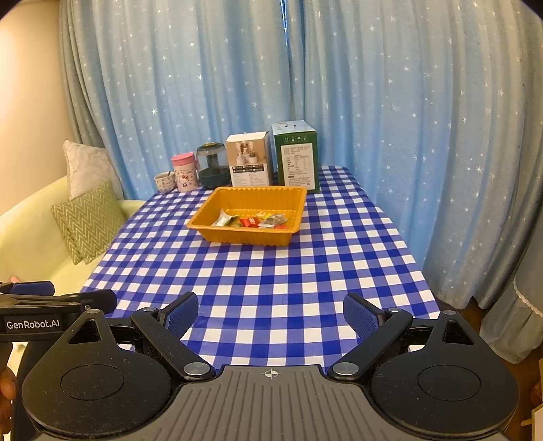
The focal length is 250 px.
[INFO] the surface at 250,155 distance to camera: 823 mm
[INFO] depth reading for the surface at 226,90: 980 mm
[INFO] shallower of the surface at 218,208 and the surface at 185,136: the surface at 218,208
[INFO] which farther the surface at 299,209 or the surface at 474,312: the surface at 474,312
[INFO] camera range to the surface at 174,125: 1156 mm
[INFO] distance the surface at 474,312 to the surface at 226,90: 1756 mm
